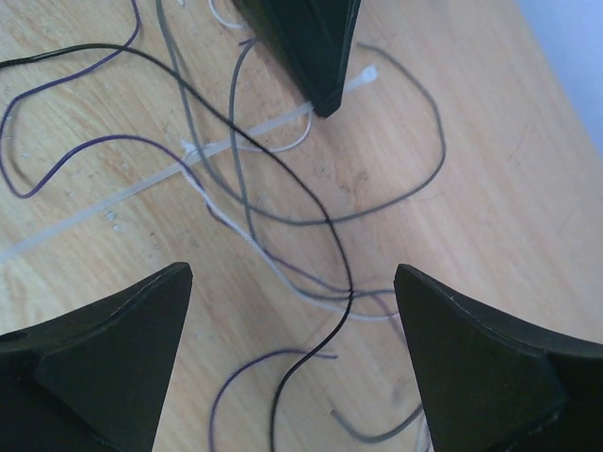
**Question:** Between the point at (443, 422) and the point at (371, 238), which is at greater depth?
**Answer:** The point at (371, 238)

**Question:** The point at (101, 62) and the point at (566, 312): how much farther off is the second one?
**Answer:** 16 cm

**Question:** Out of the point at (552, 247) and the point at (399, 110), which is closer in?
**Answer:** The point at (399, 110)

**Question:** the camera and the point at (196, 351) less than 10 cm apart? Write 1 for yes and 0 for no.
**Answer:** 0

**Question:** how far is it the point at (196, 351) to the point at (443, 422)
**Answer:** 15 cm

